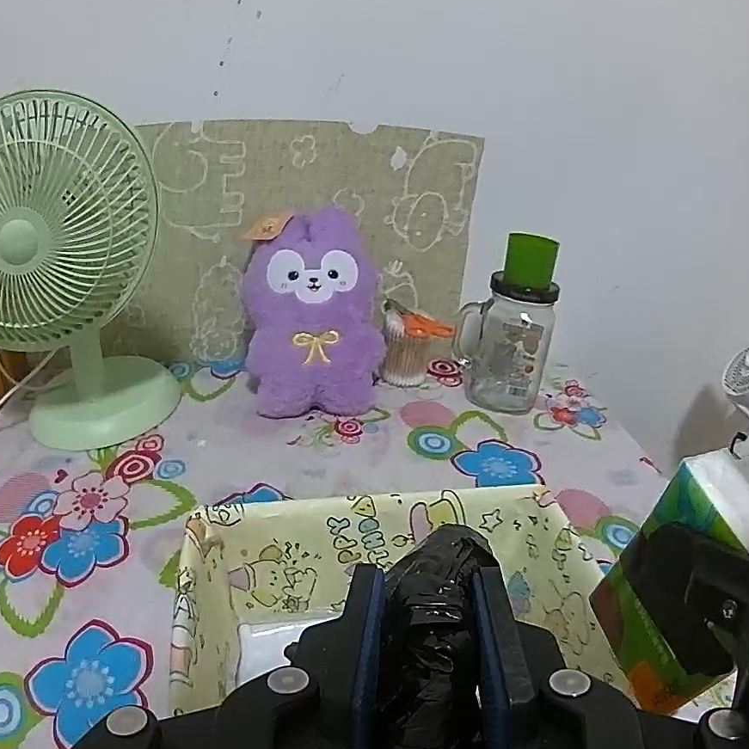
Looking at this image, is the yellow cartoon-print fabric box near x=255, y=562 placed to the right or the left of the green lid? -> left
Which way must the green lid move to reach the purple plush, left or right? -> left
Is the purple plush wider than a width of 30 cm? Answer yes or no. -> no
